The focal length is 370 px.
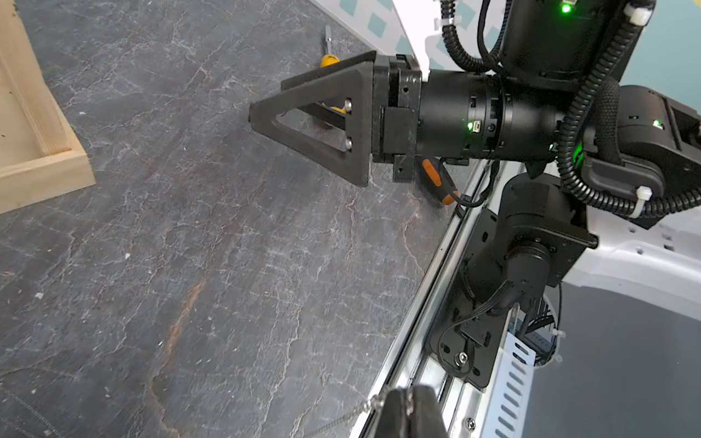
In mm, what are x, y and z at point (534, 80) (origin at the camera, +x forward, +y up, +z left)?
(200, 76, -109)

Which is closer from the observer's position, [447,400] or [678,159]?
[678,159]

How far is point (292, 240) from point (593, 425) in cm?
35.3

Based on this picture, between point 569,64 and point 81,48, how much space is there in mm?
445

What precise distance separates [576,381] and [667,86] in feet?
1.271

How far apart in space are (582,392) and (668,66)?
40.6 centimetres

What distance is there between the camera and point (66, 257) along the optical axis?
0.997ft

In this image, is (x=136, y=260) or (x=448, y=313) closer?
(x=136, y=260)

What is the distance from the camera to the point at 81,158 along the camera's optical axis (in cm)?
30.6

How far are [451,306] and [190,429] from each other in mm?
239

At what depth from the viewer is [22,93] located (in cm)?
25.5

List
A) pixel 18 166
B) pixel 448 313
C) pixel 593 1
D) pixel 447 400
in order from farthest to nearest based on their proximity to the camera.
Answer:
pixel 448 313, pixel 447 400, pixel 18 166, pixel 593 1

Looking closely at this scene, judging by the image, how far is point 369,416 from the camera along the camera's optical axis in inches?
12.04

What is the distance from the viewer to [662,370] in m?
0.416

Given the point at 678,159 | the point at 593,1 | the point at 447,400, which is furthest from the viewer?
the point at 447,400

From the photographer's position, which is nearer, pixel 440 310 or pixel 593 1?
pixel 593 1

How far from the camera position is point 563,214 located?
274 millimetres

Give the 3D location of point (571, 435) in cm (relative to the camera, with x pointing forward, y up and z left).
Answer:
(34.3, -20.1, -21.9)

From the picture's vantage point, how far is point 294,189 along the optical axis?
392 millimetres

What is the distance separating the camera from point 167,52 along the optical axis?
43.2 cm

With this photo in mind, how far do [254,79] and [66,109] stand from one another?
176mm

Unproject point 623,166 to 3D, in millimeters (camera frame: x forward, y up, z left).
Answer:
(199, 30, -164)

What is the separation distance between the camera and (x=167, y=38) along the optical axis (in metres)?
0.442
